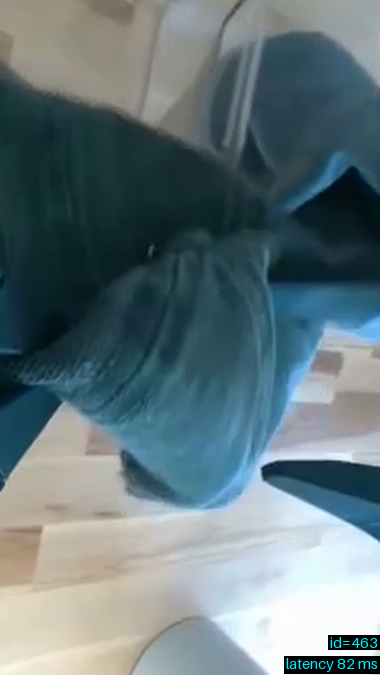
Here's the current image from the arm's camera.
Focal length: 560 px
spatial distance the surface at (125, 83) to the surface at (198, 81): 5.5 cm
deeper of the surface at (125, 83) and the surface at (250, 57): the surface at (125, 83)
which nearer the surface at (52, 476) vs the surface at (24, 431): the surface at (24, 431)
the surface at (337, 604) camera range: 55.0 cm
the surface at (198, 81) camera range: 27.5 cm
